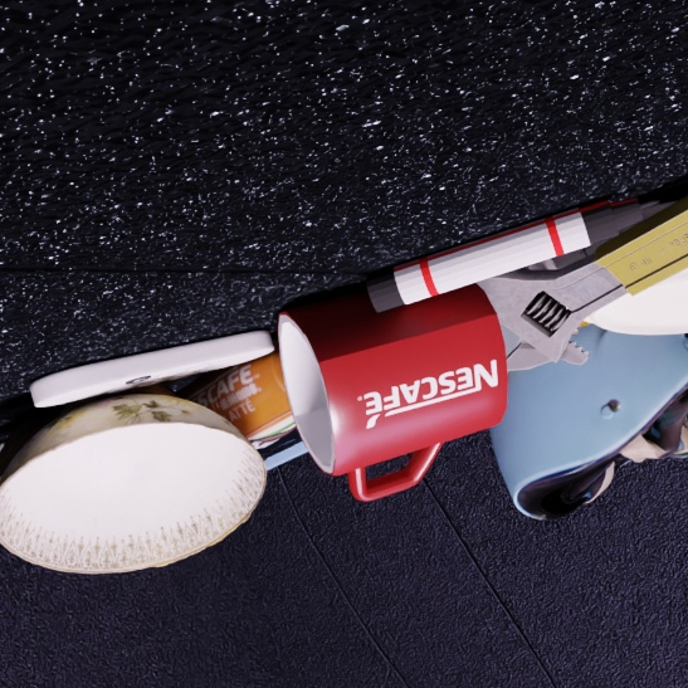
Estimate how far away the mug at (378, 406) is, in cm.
61.1
